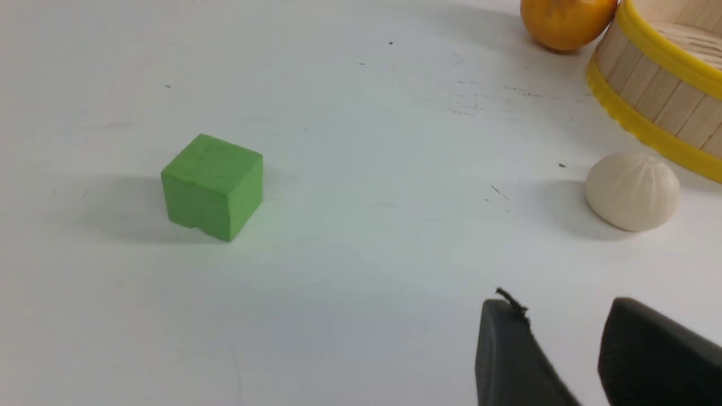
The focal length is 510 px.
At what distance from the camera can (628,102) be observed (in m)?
0.391

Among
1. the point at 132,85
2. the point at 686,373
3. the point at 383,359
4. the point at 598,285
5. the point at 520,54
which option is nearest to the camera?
the point at 686,373

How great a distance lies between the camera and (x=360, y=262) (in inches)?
10.30

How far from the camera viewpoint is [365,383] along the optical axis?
0.215 metres

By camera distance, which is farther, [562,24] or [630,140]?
[562,24]

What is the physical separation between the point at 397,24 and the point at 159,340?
353 millimetres

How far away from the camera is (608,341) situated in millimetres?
110

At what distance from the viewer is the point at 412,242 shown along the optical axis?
27.7cm

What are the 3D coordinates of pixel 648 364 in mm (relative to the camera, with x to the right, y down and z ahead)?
(54, 29, 97)

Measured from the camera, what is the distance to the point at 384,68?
1.332ft

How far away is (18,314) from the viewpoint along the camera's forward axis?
215 mm

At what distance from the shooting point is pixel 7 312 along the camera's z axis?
215 mm

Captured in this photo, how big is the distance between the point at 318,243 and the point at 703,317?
207 millimetres

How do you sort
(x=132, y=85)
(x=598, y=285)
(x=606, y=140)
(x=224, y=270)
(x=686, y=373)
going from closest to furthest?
(x=686, y=373) → (x=224, y=270) → (x=598, y=285) → (x=132, y=85) → (x=606, y=140)

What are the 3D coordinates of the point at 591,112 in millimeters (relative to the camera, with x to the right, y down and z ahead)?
(180, -77, 406)

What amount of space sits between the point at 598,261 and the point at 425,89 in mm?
181

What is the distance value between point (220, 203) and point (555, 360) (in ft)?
0.565

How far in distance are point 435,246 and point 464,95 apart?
16.5 cm

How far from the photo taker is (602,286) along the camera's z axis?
0.275 meters

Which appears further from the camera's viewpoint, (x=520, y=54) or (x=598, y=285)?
(x=520, y=54)

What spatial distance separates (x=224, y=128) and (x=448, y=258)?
162 millimetres

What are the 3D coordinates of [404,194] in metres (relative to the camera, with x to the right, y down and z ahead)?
(0.024, -0.009, 0.304)
